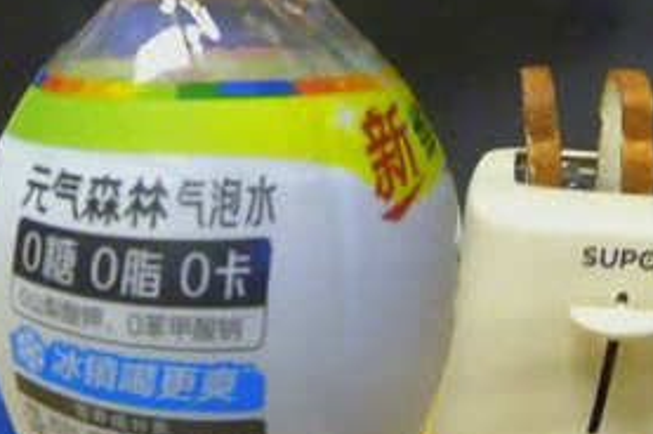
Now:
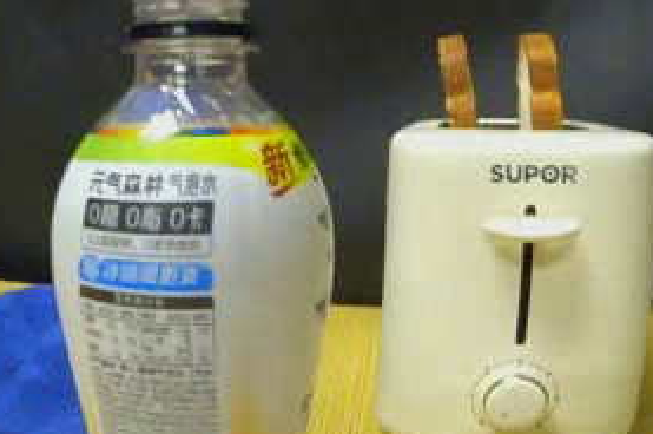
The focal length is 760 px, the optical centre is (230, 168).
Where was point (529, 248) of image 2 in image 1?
[615, 343]
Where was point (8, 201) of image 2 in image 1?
hidden
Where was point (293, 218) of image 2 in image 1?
moved
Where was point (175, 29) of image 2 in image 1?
moved
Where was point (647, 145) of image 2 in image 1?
out of view
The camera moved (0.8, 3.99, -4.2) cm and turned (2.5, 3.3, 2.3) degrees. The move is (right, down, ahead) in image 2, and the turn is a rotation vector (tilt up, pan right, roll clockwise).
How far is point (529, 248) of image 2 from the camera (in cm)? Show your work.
In image 1: (615, 343)
Lens distortion: too large to triangulate
Estimated depth ≈ 30.0 cm
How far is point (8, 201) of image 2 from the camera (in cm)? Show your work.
In image 1: hidden, so can't triangulate
Estimated depth ≈ 77.9 cm
